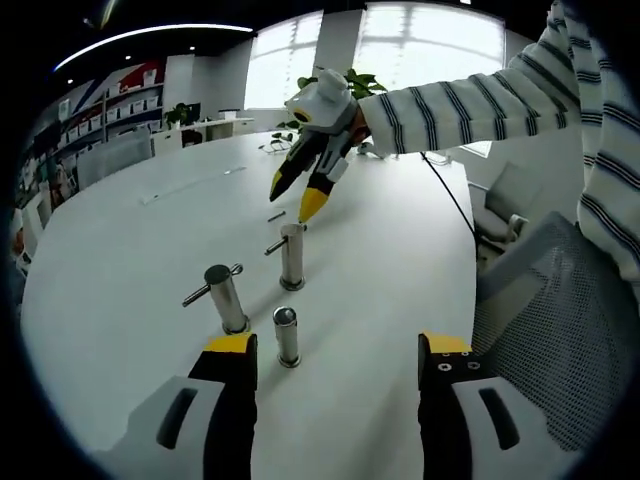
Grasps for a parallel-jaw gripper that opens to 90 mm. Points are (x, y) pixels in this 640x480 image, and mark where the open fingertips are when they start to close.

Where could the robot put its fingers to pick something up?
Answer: [[251, 324], [325, 354]]

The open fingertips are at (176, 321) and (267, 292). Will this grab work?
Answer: Yes

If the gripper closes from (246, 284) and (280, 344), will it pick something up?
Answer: No

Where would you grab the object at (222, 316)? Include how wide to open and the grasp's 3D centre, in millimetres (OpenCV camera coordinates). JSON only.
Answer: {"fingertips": [[180, 324], [263, 290]], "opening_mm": 74, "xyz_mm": [-83, 47, 137]}

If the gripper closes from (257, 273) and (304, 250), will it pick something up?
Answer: Yes

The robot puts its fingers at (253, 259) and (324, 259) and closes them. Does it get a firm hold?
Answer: Yes

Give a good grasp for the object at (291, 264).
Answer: [[259, 252], [324, 261]]

